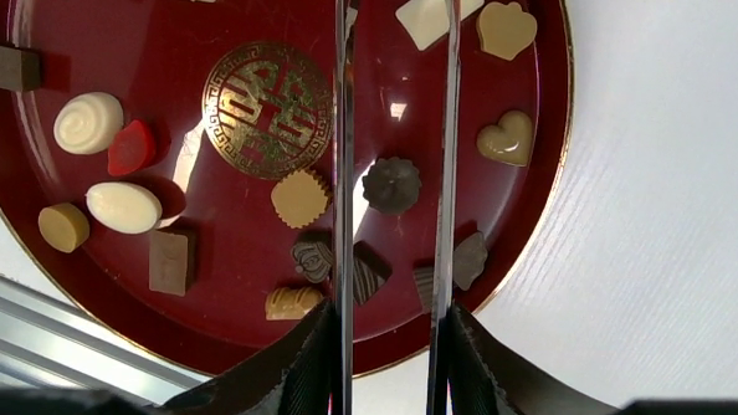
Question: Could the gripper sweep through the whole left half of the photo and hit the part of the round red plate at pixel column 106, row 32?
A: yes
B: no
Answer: A: yes

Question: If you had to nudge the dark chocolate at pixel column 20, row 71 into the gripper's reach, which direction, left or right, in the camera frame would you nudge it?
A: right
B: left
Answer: A: right

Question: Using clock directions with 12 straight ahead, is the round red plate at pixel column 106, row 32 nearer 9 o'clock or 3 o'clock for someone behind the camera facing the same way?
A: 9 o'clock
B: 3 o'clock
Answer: A: 9 o'clock

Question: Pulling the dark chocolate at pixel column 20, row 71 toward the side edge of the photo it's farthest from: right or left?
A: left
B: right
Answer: B: right

